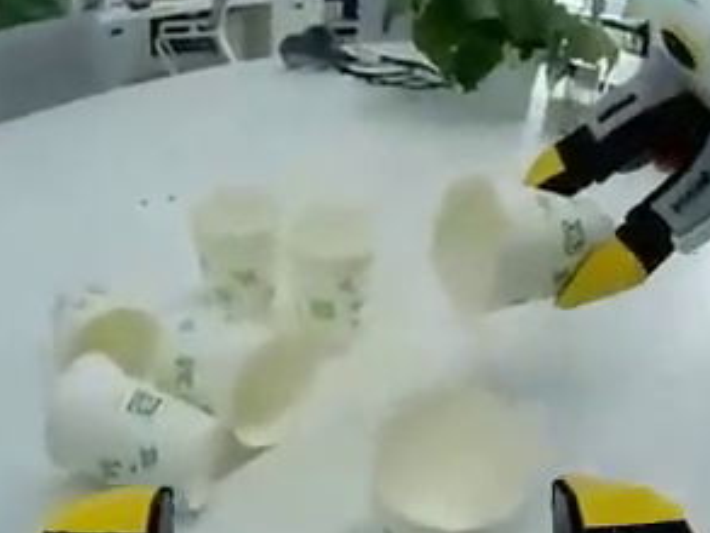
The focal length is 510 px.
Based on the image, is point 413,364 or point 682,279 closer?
point 413,364

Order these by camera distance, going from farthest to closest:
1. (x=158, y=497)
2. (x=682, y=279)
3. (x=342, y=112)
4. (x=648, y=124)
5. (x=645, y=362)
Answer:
(x=342, y=112) → (x=682, y=279) → (x=645, y=362) → (x=648, y=124) → (x=158, y=497)

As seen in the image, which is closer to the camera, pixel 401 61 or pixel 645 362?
pixel 645 362

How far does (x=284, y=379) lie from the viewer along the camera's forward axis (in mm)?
299

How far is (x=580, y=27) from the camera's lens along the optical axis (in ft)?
2.241

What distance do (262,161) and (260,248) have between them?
12.41 inches

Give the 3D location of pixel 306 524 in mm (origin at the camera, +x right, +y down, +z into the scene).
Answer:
(-26, 139, 251)

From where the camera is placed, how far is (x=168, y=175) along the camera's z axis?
599 millimetres

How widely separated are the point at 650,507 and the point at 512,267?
0.152 meters

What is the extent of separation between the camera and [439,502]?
0.179 m

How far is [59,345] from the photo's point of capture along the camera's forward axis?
0.907ft

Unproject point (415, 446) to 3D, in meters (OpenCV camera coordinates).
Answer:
(0.025, 0.074, 0.202)

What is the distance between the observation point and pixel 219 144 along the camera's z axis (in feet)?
2.235

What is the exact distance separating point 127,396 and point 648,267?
0.266 metres

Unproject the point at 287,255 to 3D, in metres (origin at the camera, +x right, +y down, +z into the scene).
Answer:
(-0.044, -0.007, 0.329)

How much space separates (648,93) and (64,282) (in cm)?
47.3

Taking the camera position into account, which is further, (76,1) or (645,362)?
(76,1)

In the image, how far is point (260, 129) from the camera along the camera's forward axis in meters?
0.733

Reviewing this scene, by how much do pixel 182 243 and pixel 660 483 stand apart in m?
0.444

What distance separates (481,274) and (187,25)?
9.322 ft

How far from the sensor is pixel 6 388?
30.8cm

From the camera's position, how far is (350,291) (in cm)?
33.7

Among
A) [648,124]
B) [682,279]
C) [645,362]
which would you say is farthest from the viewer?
[682,279]
